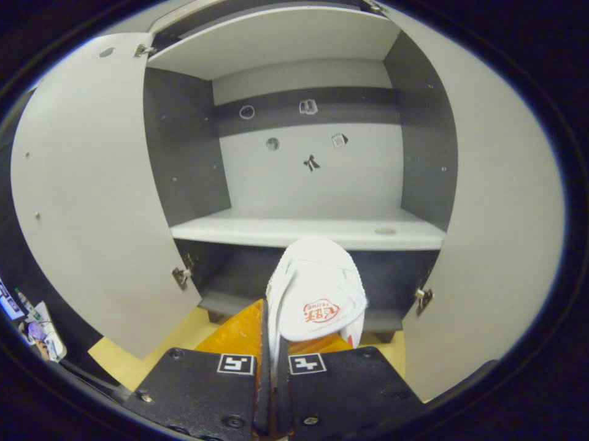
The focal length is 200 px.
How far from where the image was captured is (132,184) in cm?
23.3

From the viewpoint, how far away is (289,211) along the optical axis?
50.5 cm

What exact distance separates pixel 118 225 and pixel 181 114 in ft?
1.034

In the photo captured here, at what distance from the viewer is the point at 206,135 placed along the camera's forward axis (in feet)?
1.439

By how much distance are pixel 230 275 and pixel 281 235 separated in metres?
0.286

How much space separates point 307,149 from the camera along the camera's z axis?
471 millimetres

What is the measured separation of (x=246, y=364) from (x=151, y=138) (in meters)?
0.400

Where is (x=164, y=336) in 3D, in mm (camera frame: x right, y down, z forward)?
(-255, 271, 263)

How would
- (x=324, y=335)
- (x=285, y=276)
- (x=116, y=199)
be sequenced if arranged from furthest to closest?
1. (x=116, y=199)
2. (x=285, y=276)
3. (x=324, y=335)

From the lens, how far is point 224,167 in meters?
0.537

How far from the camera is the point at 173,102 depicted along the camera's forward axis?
29.6cm

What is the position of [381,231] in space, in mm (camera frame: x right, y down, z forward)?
(143, 19, 299)

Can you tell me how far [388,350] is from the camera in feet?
1.081

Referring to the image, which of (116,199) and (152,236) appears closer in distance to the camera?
(116,199)

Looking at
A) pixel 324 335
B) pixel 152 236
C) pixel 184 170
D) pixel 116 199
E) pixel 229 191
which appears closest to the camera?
pixel 324 335

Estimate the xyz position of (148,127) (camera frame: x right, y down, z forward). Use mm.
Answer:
(-260, -201, 246)

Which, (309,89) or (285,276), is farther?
(309,89)

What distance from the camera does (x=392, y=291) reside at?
1.263ft

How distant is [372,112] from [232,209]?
0.498 m

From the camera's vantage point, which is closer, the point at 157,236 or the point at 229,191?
the point at 157,236

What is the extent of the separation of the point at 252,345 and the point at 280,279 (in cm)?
7.4

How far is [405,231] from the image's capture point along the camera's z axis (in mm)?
285

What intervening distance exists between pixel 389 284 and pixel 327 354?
1.362ft
